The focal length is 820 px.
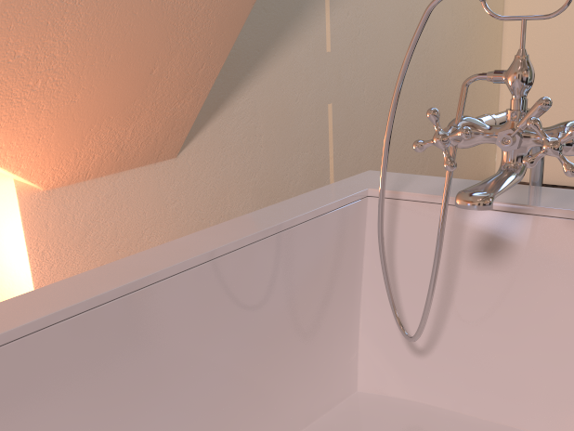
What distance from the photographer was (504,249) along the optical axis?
55.6 inches

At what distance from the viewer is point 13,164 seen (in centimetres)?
197

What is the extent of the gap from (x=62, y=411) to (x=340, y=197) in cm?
67

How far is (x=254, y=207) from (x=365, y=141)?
0.74m

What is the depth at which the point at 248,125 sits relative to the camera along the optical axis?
2793mm

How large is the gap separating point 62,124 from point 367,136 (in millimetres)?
1679

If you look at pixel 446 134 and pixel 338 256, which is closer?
pixel 446 134

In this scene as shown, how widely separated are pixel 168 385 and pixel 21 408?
254 millimetres

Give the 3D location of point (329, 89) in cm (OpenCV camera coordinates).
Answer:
(16, -47, 315)

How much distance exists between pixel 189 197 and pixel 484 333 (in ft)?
4.46

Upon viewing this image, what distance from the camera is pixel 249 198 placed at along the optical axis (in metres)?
2.85

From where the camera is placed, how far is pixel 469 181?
1.57m

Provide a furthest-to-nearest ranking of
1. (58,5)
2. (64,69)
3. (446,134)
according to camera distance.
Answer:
(64,69), (58,5), (446,134)

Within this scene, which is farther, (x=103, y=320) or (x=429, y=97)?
(x=429, y=97)

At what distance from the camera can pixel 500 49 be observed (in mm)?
4348

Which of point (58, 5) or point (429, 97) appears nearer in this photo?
point (58, 5)

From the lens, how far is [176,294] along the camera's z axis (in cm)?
116

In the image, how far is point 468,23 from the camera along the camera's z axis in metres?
4.01

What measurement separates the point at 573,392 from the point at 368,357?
38cm

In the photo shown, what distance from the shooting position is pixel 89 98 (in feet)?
6.53

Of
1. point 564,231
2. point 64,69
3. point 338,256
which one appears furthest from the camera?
point 64,69

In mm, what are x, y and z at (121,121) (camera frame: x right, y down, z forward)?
(-434, -246, 2162)

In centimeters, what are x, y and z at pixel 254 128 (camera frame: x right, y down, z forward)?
(-11, -29, 282)
